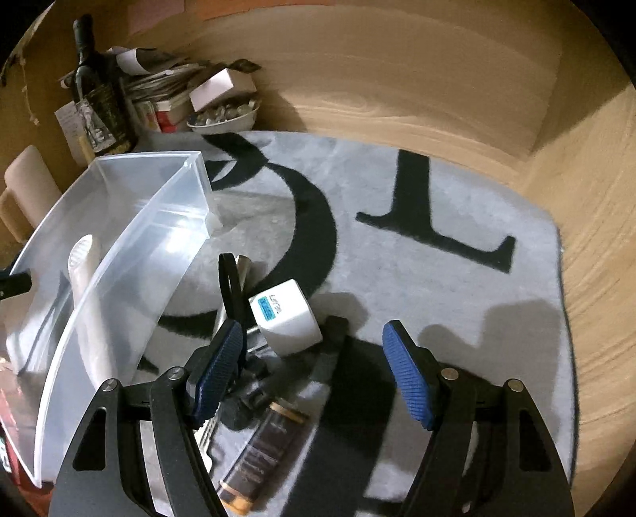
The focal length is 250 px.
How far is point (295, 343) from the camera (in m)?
0.134
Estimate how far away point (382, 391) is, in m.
0.133
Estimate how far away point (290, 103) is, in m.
0.319
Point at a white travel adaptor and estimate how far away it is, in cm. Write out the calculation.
Location: (283, 315)
Endpoints: (260, 331), (310, 307)
Size in pixels = sqrt((310 - 260)^2 + (331 - 307)^2) = 55 px
Physical size: about 2.9 cm
Depth = focal length * physical size / size in pixels = 250 * 2.9 / 55 = 13.2 cm
